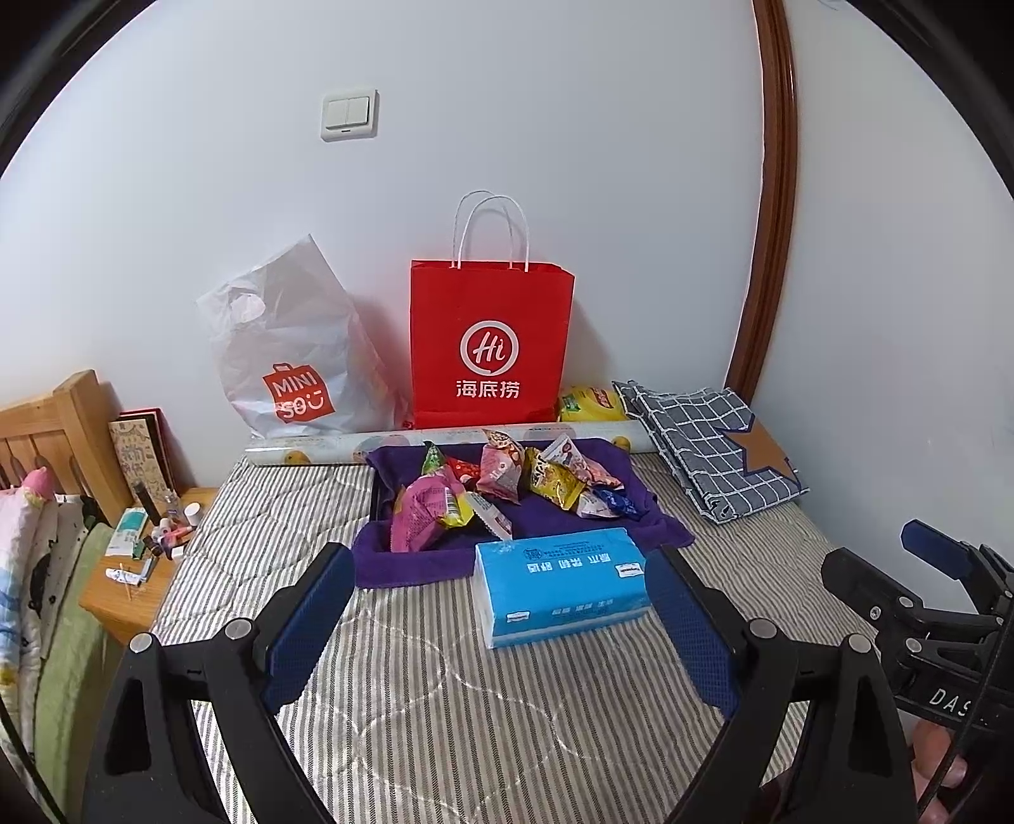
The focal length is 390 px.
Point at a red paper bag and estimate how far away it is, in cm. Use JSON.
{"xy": [492, 343], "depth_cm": 54.8}
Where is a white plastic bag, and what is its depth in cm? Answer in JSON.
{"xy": [286, 355], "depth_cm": 45.3}
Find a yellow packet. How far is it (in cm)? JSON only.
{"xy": [593, 403], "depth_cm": 66.8}
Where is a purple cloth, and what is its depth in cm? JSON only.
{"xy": [406, 561], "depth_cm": 35.2}
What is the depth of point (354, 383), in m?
0.51
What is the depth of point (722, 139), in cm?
48.3
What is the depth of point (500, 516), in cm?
39.6
